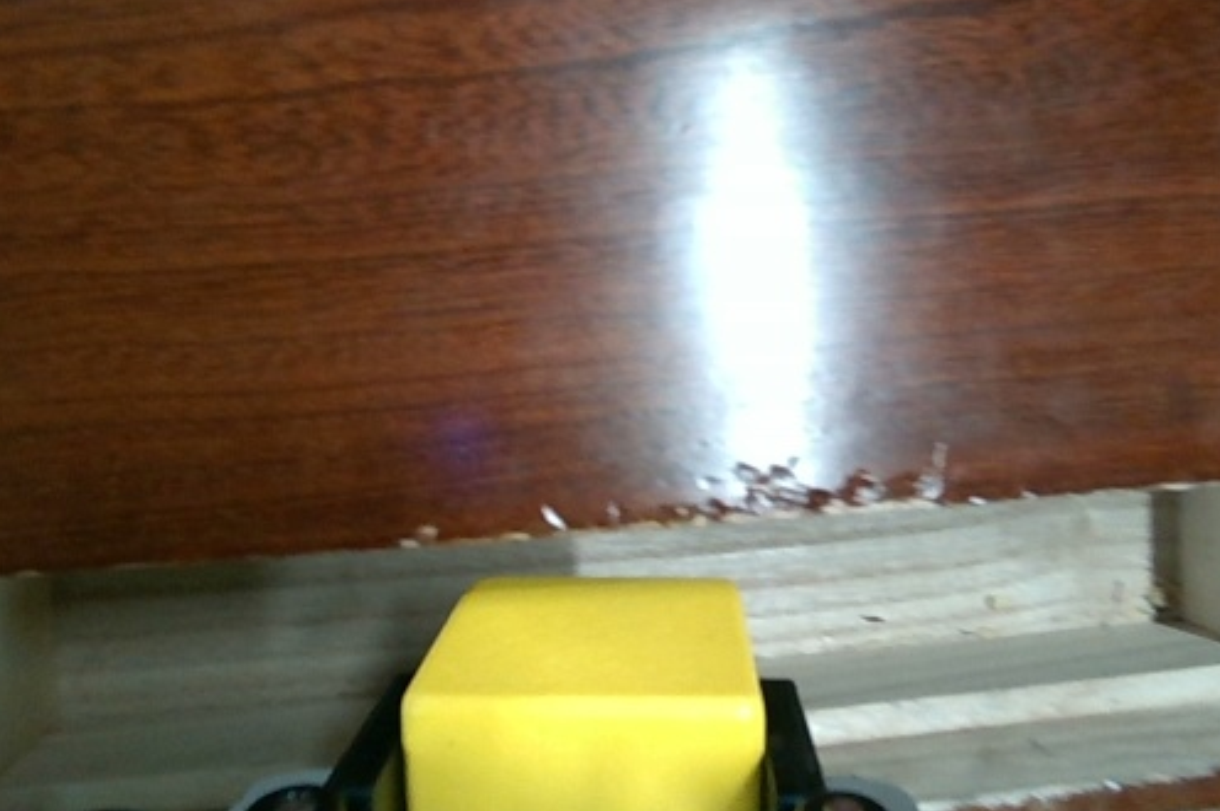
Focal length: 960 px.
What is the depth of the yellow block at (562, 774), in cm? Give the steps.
True span ≈ 4.8 cm
Edge pixels: (409, 774), (758, 774)
Span in pixels = 758 - 409 = 349 px
Distance from the camera = focal length * true span / span in pixels = 960 * 4.8 / 349 = 13.2 cm
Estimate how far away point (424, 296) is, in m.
0.16
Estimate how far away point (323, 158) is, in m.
0.16
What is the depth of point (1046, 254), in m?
0.18
